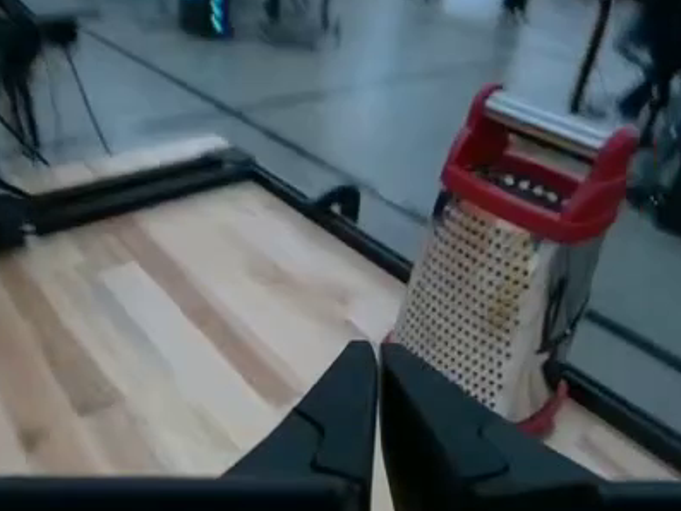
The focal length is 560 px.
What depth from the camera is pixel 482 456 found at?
0.205 feet

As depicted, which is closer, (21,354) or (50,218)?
(21,354)

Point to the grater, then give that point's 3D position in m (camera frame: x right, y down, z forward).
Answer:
(505, 285), at (0.114, 0.021, 0.391)

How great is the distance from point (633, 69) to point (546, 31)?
1.41m

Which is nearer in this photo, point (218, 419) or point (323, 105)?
point (218, 419)

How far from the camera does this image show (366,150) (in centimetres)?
265.8

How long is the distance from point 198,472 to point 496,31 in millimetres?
4932

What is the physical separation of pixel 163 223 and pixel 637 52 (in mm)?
3007

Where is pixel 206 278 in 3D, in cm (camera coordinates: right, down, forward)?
(-14.5, 2.5, 59.6)

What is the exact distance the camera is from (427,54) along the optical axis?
399.9cm

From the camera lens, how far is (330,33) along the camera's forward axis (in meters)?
4.15

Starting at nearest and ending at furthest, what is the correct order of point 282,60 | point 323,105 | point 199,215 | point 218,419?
point 218,419, point 199,215, point 323,105, point 282,60

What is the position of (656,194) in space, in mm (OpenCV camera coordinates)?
(1480, -286, 2649)

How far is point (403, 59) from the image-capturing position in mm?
3836

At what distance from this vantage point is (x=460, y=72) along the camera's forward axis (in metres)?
3.73

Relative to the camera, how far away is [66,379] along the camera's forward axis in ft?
1.51

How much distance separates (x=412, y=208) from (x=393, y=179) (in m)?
0.24

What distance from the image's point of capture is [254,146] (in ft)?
8.37
